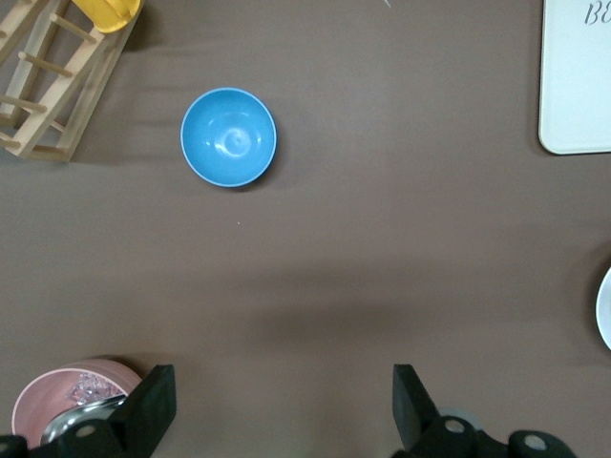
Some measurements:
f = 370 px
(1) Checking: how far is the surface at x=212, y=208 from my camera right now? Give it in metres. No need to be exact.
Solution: Approx. 0.58 m.
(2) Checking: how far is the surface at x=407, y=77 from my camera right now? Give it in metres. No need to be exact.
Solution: Approx. 0.54 m.
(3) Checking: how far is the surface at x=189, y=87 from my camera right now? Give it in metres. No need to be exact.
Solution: Approx. 0.55 m.
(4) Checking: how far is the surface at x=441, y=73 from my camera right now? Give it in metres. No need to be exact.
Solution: Approx. 0.54 m.
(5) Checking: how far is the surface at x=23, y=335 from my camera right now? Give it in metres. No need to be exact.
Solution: Approx. 0.62 m.
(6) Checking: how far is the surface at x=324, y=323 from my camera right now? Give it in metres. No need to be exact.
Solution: Approx. 0.60 m.
